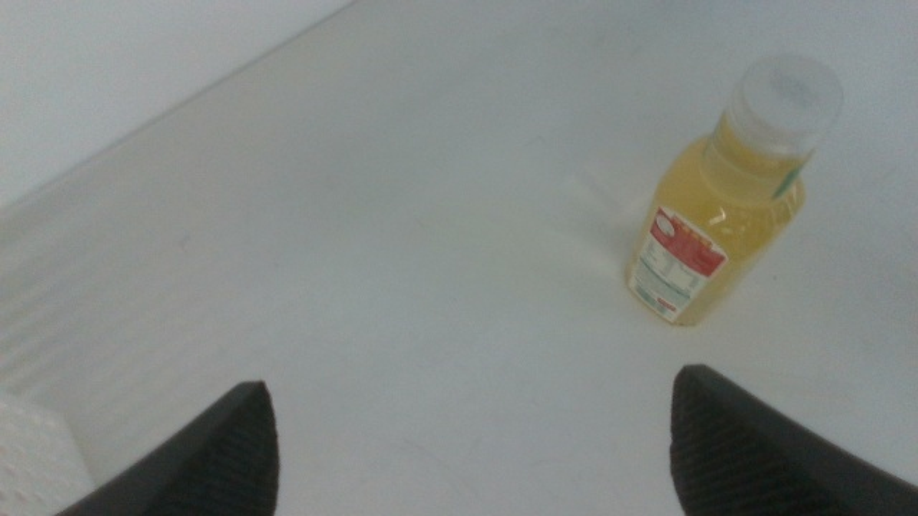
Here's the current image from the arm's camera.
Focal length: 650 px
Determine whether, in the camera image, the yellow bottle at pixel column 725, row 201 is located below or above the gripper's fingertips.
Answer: above
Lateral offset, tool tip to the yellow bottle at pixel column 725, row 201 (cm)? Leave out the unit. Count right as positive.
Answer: 11.6
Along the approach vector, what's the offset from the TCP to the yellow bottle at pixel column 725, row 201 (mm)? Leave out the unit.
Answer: 183
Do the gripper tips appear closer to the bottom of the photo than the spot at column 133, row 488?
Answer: no
